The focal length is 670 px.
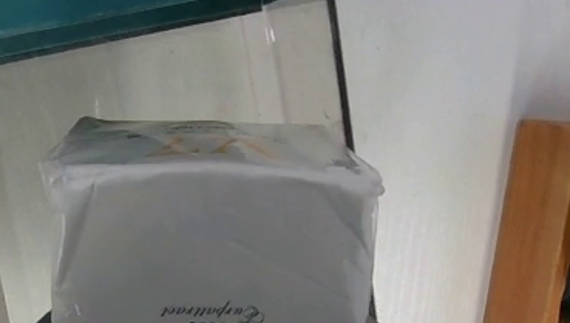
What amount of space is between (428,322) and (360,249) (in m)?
0.236

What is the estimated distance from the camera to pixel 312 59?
0.987 feet

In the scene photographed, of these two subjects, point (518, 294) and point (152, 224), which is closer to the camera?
point (152, 224)

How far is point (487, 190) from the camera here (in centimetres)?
32.8

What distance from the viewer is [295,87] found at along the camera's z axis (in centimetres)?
30.1

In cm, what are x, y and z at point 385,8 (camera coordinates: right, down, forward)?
(4.2, -6.5, 30.4)

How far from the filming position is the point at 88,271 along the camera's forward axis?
106 millimetres

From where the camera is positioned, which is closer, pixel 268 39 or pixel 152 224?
pixel 152 224

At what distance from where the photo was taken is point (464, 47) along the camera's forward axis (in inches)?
12.38

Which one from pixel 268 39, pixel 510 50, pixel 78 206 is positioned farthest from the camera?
pixel 510 50

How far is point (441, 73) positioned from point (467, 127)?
0.093 feet

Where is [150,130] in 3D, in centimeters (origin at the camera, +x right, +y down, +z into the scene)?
(-2.8, -0.6, 13.6)

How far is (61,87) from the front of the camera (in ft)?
0.916

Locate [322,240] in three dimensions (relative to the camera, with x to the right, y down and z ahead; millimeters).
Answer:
(6, 13, 112)

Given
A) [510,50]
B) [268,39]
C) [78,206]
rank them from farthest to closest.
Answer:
[510,50] > [268,39] > [78,206]

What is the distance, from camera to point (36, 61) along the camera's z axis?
0.276 metres

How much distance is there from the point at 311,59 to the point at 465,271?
129 mm

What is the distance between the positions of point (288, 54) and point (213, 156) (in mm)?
193

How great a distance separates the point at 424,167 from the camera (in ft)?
1.049

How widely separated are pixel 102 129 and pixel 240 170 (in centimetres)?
4.2

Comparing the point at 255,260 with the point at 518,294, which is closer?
the point at 255,260

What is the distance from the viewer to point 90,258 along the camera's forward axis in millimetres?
106
